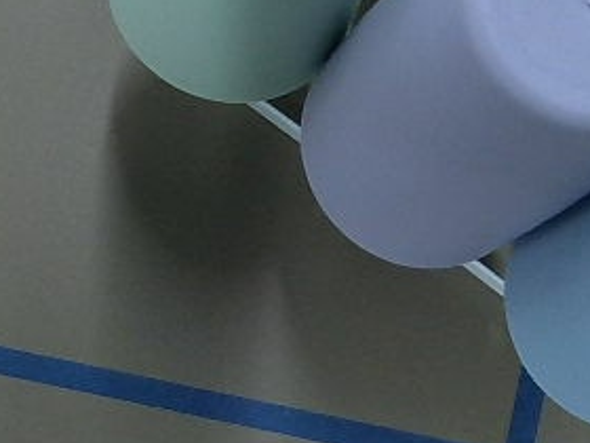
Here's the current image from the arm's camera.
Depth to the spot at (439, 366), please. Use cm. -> 34.4
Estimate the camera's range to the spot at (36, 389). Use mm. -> 339
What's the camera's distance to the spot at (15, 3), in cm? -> 36.3
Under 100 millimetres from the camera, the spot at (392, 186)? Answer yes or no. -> No.
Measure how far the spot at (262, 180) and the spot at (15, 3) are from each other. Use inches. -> 4.4
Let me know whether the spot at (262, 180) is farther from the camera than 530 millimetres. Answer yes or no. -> No.
